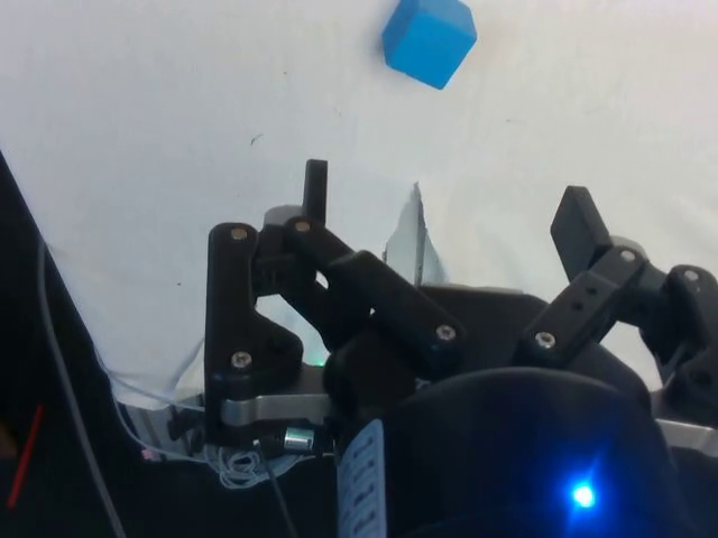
Does the camera see the spot at pixel 353,98 from a shorter distance than the spot at pixel 65,516? Yes or no?
yes

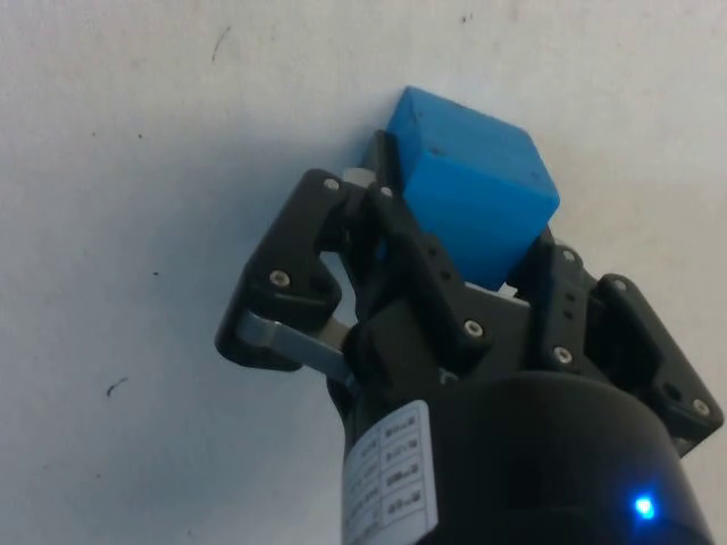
Does the camera see the spot at pixel 278,434 from a shorter distance than the spot at pixel 280,26? Yes or no?
no

